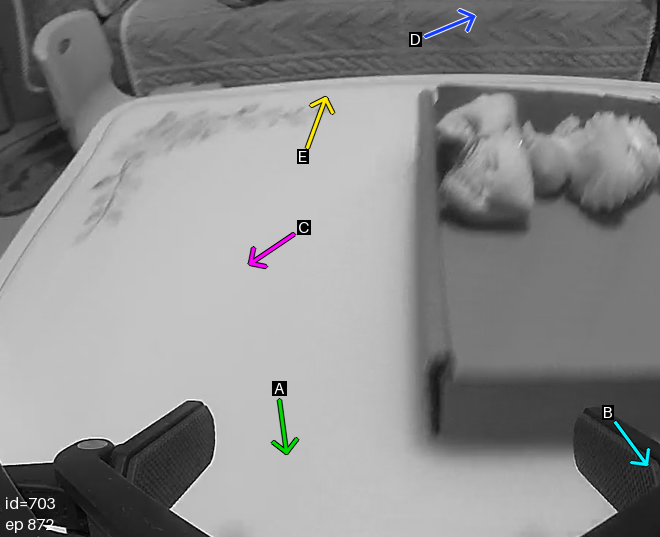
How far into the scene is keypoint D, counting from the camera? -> 103.9 centimeters
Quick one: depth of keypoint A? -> 23.1 centimeters
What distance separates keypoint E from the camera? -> 47.1 centimeters
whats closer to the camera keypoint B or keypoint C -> keypoint B
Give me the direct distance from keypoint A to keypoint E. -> 32.9 centimeters
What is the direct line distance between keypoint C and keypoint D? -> 93.7 centimeters
